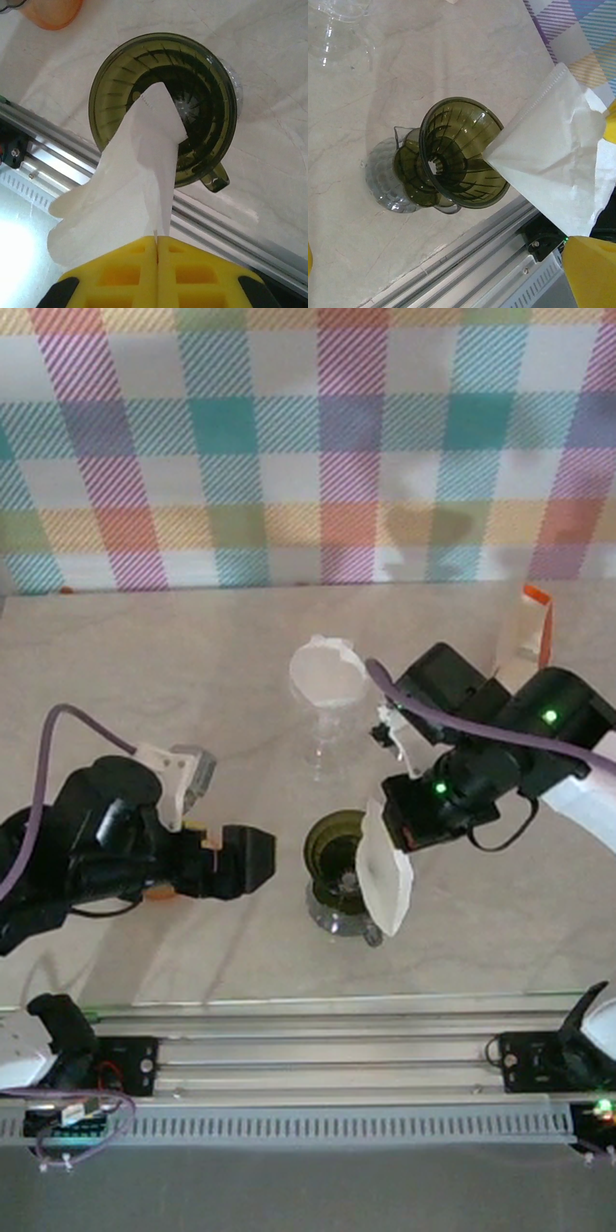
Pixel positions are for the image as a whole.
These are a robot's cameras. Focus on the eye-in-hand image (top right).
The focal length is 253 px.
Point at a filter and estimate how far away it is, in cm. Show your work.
Position in the image: (557, 157)
Opposite edges: (527, 199), (606, 112)
Apparent size = √((606 - 527)² + (199 - 112)²) = 118 px
Actual size ≈ 8.1 cm
Depth = focal length × actual size / apparent size = 253 × 8.1 / 118 = 17.4 cm
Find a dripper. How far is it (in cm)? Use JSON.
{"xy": [454, 151], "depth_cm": 29.6}
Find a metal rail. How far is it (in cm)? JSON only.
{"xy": [489, 244], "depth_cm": 42.1}
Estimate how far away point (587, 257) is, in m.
0.079
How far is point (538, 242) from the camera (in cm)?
45.8
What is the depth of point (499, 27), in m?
0.600
